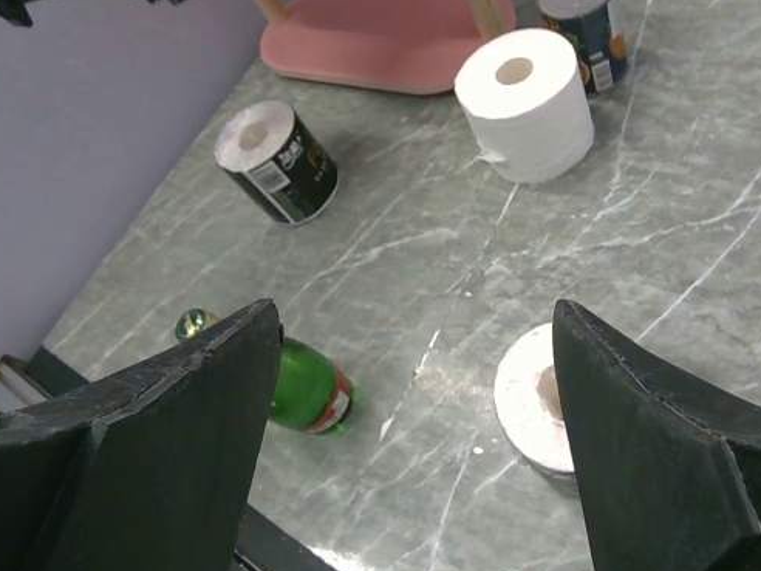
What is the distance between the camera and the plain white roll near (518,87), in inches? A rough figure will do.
~21 inches
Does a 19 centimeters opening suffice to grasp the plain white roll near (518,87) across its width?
yes
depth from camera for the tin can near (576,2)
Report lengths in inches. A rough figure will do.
~22 inches
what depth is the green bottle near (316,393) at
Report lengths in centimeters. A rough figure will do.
~50 centimeters
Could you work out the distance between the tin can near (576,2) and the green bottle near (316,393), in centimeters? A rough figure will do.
~42 centimeters
